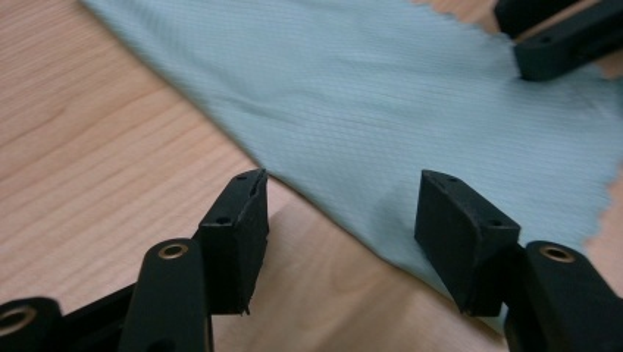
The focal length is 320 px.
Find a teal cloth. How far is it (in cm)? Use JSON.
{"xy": [362, 91], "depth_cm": 14.0}
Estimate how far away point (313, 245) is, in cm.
10.8
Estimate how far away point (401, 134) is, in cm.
13.0
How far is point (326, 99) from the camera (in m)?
0.138
